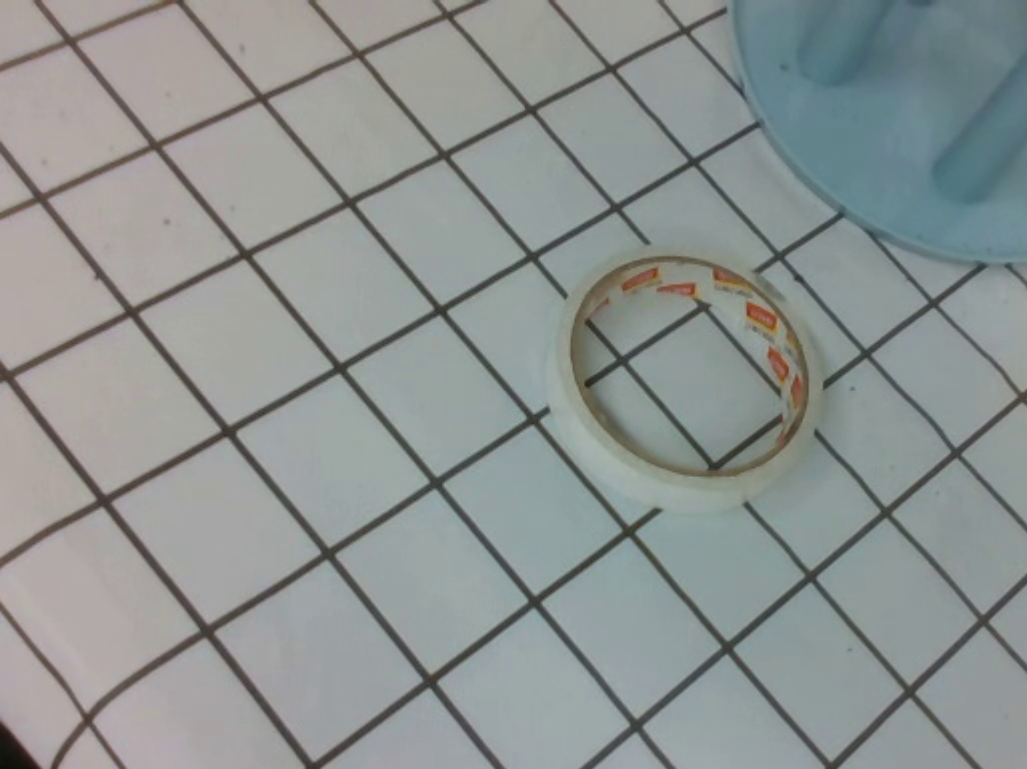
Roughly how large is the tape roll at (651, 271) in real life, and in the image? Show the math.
Real size: about 9.1 cm
Edges: (554, 348), (818, 414)
Apparent size = sqrt((818 - 554)^2 + (414 - 348)^2) = 272 px
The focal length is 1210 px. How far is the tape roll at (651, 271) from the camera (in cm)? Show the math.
Distance = focal length * real size / apparent size = 1210 * 9.1 / 272 = 40.5 cm
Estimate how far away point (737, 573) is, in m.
0.39
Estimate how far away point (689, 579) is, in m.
0.39
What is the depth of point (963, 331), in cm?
45.8
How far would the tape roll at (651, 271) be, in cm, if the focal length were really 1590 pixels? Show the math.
Distance = focal length * real size / apparent size = 1590 * 9.1 / 272 = 53.2 cm
